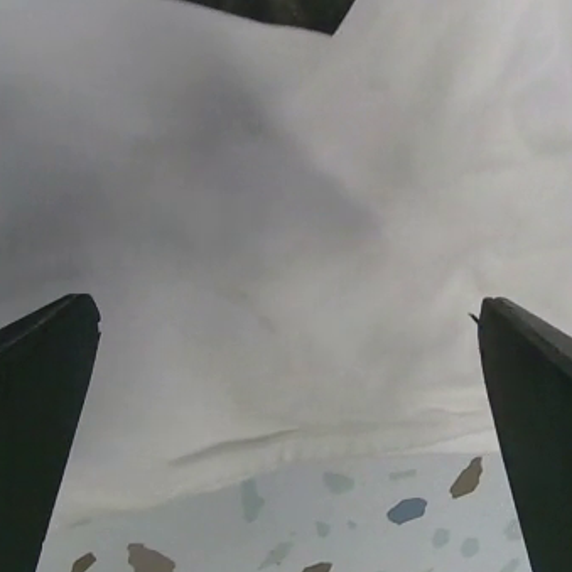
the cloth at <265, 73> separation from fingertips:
65 millimeters
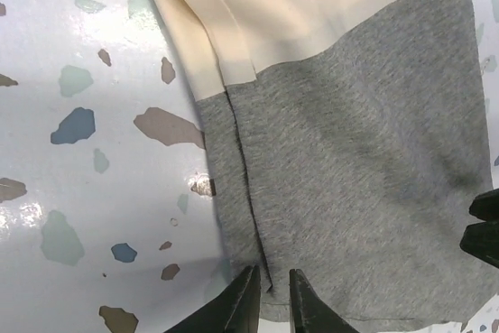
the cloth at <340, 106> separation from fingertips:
77 millimeters
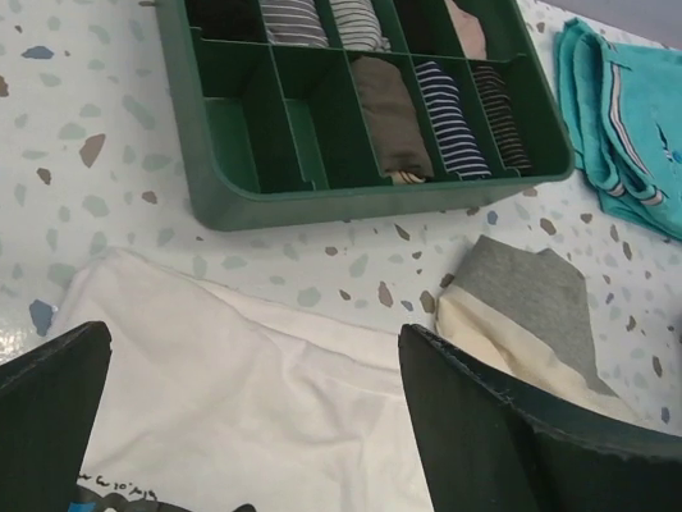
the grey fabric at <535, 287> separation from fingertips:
310 millimeters
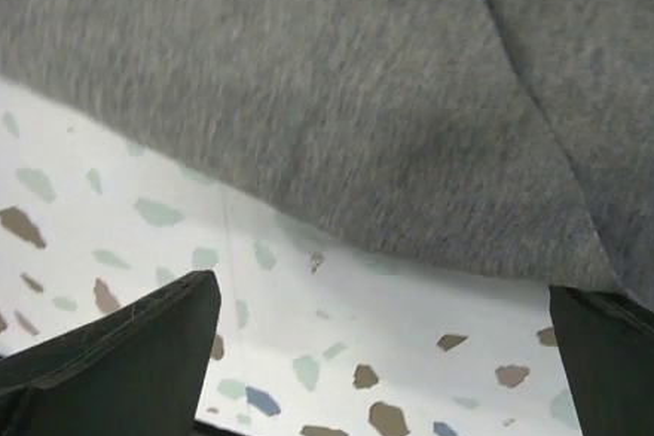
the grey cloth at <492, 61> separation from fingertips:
61 millimeters
